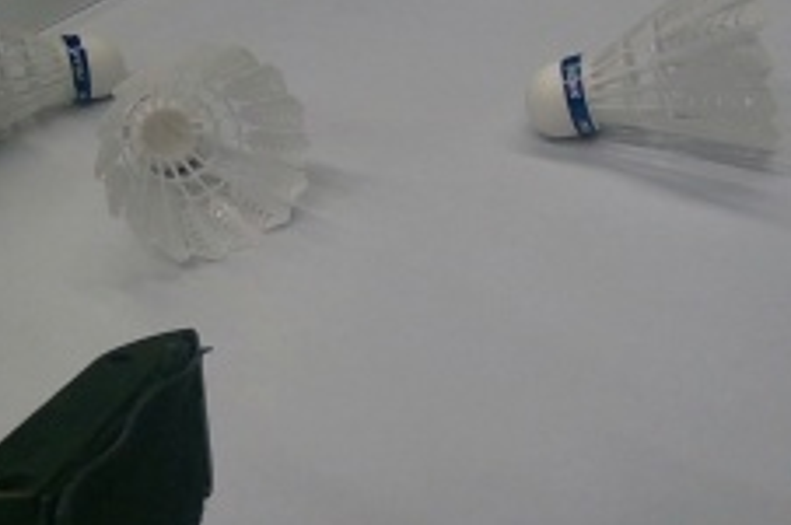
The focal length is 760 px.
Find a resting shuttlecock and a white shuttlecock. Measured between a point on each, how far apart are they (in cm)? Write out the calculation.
Resting shuttlecock: at (29, 71), depth ≈ 30.0 cm
White shuttlecock: at (201, 169), depth ≈ 22.5 cm
Difference across the image ≈ 10.7 cm
Depth difference = 30.0 - 22.5 = 7.5 cm
Total distance = √(difference across the image² + depth difference²) = √(10.7² + 7.5²) = 13.1 cm
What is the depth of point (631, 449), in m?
0.172
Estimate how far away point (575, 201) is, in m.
0.237
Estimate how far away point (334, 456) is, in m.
0.179
